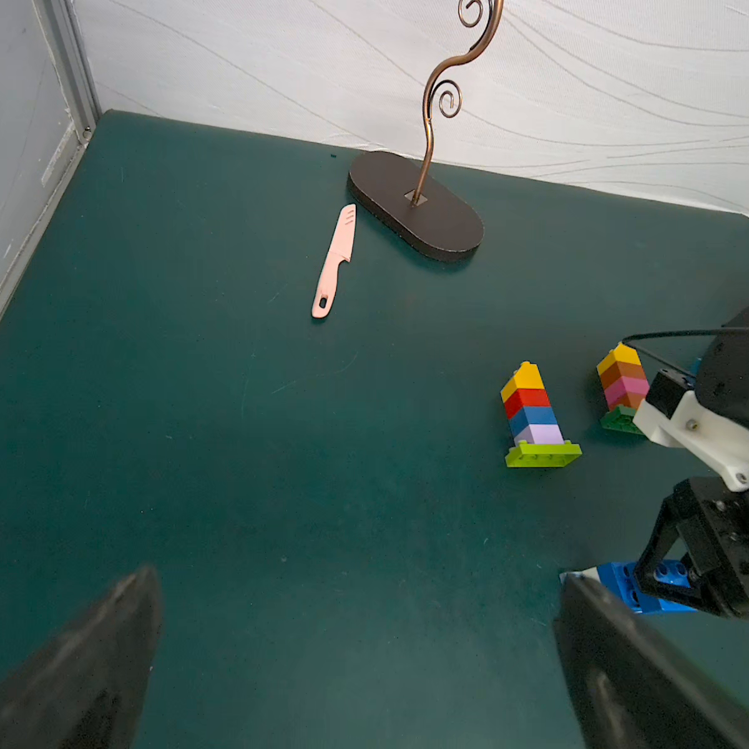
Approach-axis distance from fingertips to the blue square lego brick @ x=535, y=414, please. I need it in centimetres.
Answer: 28.2 centimetres.
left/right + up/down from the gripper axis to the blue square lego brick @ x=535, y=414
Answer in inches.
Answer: Right 6.8 inches; down 5.5 inches.
